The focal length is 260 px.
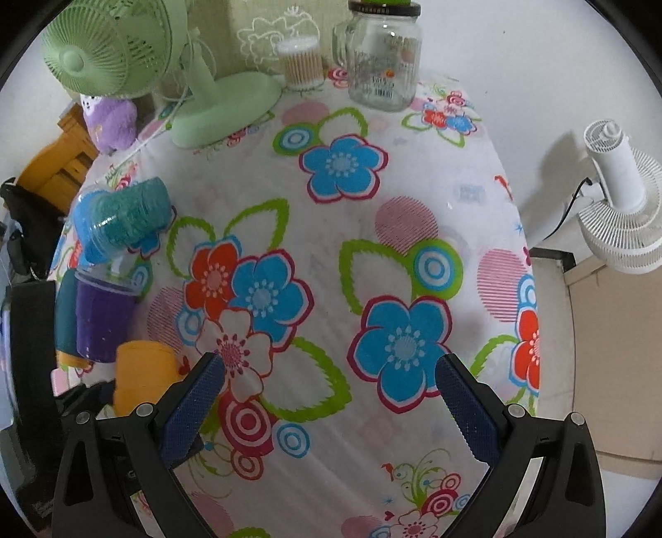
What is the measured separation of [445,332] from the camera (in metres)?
0.172

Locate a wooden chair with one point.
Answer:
(54,174)

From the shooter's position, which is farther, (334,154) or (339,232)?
(334,154)

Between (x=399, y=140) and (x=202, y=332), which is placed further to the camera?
(x=399, y=140)

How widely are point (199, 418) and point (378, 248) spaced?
167 millimetres

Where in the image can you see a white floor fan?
(621,190)

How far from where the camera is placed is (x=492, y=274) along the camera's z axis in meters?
0.180

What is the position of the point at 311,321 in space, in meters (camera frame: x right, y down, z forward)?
(-0.013, 0.028, 0.184)

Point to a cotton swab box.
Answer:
(300, 62)

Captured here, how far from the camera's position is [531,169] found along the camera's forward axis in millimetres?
427

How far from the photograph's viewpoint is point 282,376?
17.4 cm

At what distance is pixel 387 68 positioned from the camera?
0.186 m

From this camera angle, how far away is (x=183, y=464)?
15.6 cm

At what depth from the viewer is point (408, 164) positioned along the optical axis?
0.718 ft

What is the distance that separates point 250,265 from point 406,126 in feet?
0.734

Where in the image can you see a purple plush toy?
[110,120]

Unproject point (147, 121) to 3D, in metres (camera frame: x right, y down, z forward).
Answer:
(-0.355, -0.317, 0.326)

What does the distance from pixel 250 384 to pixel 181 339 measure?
7.5 cm

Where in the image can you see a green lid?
[383, 2]

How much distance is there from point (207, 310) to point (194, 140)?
23.2 centimetres

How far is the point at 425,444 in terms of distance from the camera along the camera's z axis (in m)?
0.148

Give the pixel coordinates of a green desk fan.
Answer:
(124, 62)

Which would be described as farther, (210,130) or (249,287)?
(210,130)
